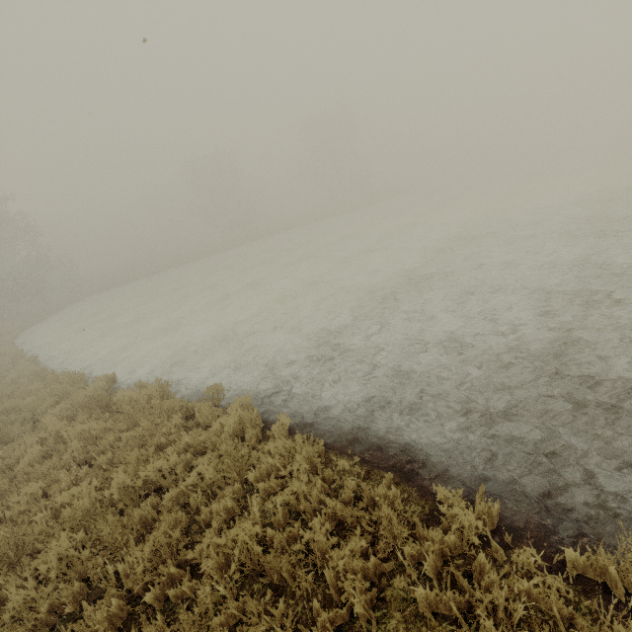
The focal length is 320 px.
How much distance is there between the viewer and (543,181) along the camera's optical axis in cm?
2402

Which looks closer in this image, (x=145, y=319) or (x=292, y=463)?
(x=292, y=463)

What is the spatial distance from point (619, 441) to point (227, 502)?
16.7 ft

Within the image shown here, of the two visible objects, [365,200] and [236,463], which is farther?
[365,200]

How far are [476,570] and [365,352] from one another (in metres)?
5.05

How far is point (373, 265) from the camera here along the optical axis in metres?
15.4

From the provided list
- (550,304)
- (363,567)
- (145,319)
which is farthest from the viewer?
(145,319)

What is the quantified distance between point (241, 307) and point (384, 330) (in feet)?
29.9

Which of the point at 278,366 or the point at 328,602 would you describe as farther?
the point at 278,366

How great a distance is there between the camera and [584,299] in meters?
7.09

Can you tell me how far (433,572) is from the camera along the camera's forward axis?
119 inches

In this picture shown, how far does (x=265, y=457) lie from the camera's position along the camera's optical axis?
476 centimetres

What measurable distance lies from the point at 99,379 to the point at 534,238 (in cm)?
1581

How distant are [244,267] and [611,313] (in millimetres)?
25975

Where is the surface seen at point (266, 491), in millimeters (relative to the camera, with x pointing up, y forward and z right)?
(-2539, 4578, -722)

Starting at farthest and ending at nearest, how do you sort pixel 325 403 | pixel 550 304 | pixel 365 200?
pixel 365 200 → pixel 550 304 → pixel 325 403

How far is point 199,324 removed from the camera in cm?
1508

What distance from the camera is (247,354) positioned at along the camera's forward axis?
9.85 meters

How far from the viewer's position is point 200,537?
13.6 ft

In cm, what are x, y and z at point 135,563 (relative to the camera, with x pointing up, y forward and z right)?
(-300, 384, -219)
